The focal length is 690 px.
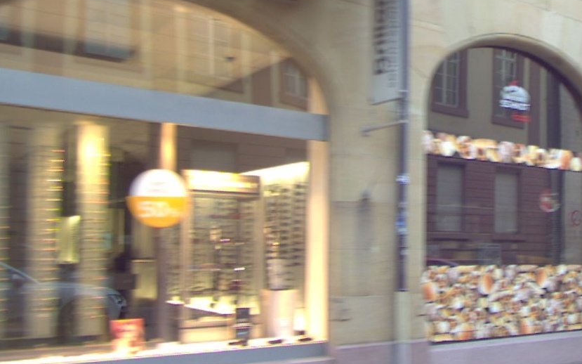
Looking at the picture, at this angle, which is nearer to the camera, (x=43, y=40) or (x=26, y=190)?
(x=26, y=190)

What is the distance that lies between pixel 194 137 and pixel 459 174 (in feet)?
47.3

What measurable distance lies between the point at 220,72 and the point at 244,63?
22.9 inches

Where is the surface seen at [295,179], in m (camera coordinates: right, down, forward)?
(0.07, -0.02, 7.96)

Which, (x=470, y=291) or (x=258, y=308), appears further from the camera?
(x=470, y=291)

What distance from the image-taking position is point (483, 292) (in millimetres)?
7695

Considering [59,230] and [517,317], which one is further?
[59,230]

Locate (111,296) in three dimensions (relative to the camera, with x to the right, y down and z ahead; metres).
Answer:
(-2.93, 1.85, 11.94)

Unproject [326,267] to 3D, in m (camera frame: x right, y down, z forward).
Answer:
(0.35, 0.79, 6.58)

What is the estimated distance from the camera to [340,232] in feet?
21.6

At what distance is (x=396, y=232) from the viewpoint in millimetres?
6775

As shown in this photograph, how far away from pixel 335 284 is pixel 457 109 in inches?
262

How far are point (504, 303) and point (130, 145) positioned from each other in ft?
35.1

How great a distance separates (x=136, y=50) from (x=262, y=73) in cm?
143

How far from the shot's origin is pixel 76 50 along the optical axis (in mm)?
8323

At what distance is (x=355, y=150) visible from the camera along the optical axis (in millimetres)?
6710

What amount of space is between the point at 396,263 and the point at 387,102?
1.55 m

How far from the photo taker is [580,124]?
351 inches

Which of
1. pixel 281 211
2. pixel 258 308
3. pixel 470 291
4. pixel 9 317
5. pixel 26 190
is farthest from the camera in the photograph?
pixel 9 317

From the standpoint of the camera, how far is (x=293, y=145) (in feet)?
25.0

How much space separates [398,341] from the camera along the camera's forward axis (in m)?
6.63

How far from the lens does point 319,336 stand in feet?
21.7

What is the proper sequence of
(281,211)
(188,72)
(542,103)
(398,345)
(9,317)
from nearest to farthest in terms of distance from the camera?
(398,345)
(281,211)
(188,72)
(542,103)
(9,317)
